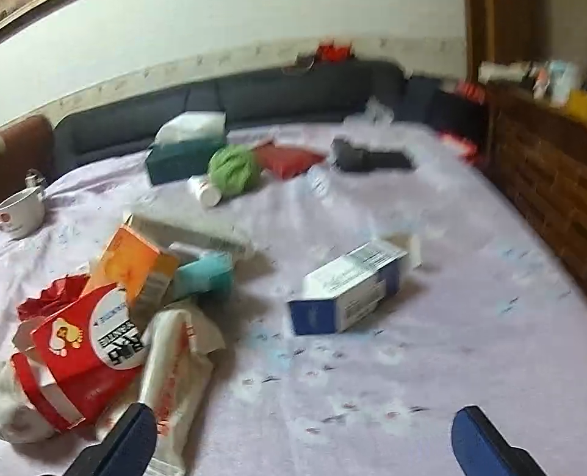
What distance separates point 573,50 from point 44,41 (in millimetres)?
2501

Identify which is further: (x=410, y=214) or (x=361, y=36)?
(x=361, y=36)

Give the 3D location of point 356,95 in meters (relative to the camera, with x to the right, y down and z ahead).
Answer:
(0.262, -0.621, 1.518)

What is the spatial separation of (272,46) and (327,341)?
174.1 cm

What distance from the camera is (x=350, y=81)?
1.52m

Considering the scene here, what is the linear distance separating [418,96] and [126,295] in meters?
1.35

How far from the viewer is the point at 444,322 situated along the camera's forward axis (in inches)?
10.08

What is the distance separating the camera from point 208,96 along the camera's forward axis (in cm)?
158.0

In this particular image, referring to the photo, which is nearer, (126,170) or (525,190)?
(126,170)

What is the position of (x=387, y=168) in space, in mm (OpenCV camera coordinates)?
(137, -106, 539)

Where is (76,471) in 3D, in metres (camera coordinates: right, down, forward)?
(-0.052, 0.052, 0.064)

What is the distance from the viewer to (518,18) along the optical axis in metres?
1.03

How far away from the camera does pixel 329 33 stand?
1.62 meters

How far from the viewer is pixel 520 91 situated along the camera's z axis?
2.934 ft

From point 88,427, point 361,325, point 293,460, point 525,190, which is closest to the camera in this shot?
point 293,460

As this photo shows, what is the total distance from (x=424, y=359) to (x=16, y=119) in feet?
8.48

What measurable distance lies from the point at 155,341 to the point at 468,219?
34.2 cm

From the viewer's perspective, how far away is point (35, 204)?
1.747 ft

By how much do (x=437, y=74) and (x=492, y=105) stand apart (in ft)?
1.88

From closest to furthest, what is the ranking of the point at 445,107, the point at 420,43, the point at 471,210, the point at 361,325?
the point at 361,325
the point at 471,210
the point at 445,107
the point at 420,43

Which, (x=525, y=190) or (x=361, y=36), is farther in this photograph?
(x=361, y=36)

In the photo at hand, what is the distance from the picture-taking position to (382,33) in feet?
5.23

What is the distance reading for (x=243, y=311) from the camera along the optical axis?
294mm
